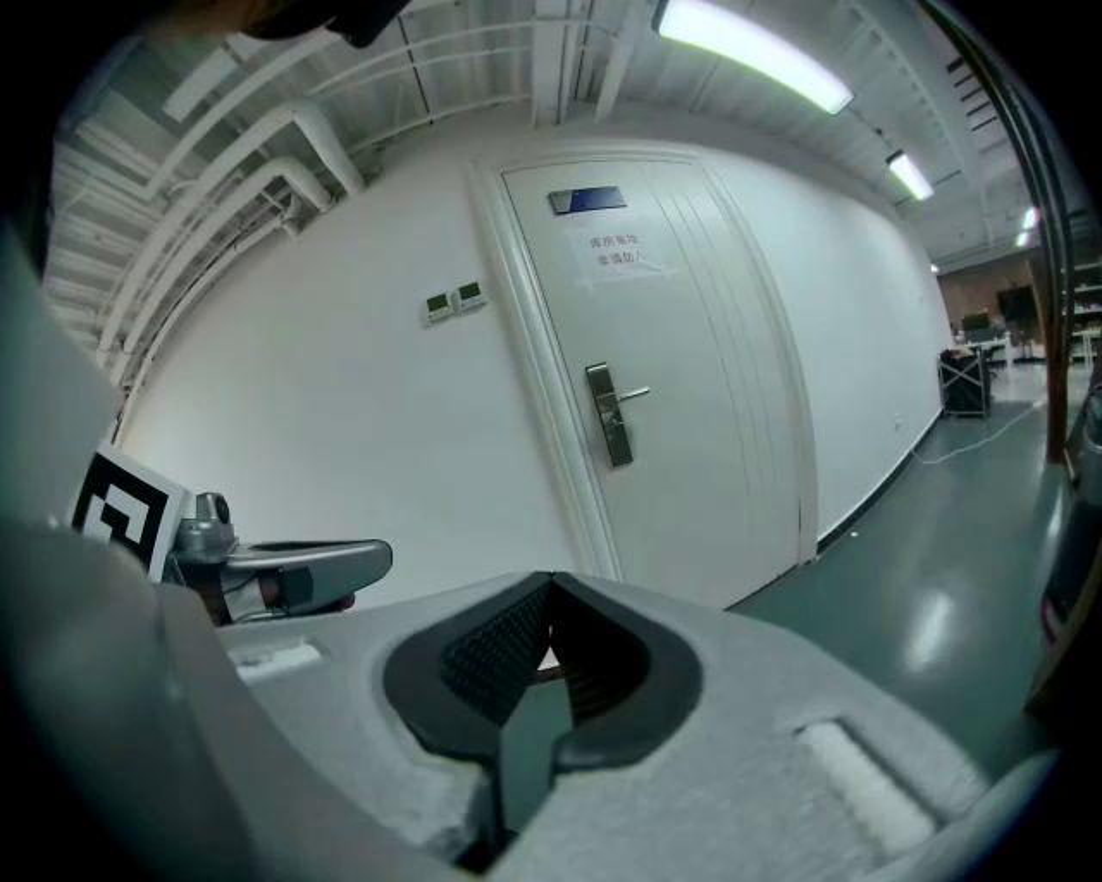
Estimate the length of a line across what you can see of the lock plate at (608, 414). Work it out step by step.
Actual span ≈ 32.2 cm
Edges: (595, 366), (624, 463)
Apparent span = √((624 - 595)² + (463 - 366)²) = 101 px
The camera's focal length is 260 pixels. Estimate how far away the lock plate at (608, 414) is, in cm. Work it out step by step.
Depth = focal length × actual span / apparent span = 260 × 32.2 / 101 = 82.9 cm
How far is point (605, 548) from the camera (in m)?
0.823
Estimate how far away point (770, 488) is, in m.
0.867
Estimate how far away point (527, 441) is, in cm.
79.3
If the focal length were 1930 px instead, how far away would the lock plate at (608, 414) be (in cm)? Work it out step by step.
Depth = focal length × actual span / apparent span = 1930 × 32.2 / 101 = 615.3 cm
